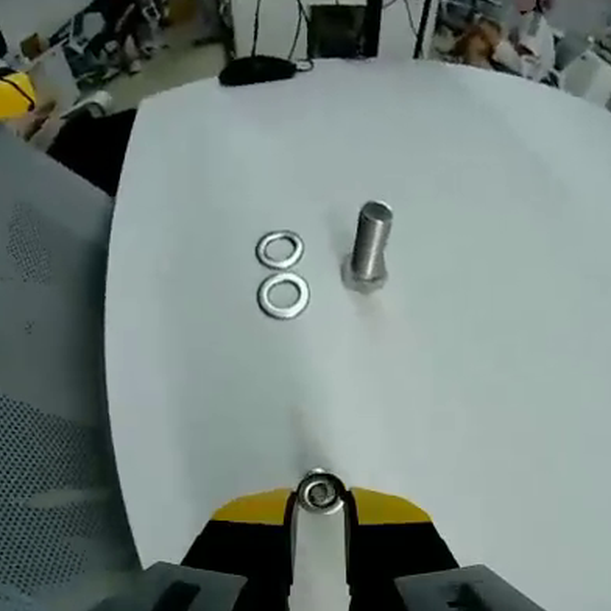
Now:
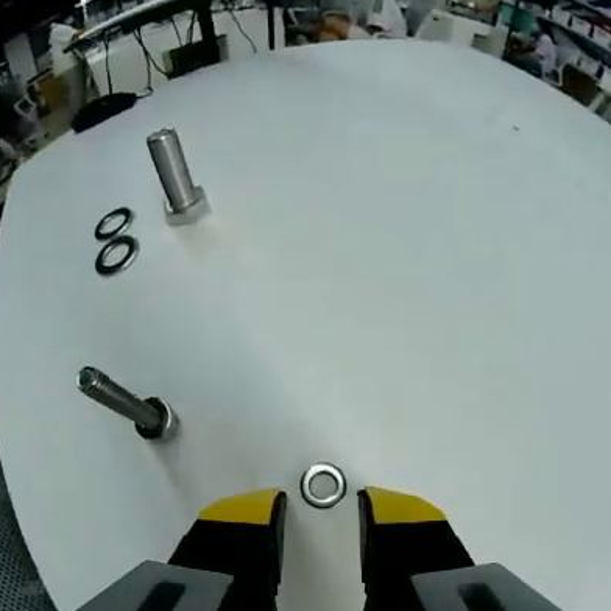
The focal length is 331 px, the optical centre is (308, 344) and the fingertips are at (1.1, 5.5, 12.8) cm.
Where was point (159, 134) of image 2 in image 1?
[375, 216]
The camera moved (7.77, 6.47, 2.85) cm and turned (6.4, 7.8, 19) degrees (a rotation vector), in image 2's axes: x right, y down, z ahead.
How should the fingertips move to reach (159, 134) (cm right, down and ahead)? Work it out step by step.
Same point in image 1: (375, 216)
Lens distortion: too large to triangulate
Depth by eye ≈ 14.8 cm
Right of the camera ≈ -8.6 cm
Down from the camera ≈ -12.1 cm
Offset = (right, down, depth) - fingertips = (-8.6, -12.1, 14.8) - (1.1, 5.5, 12.8) = (-9.7, -17.6, 2.0) cm
Between the fingers? no
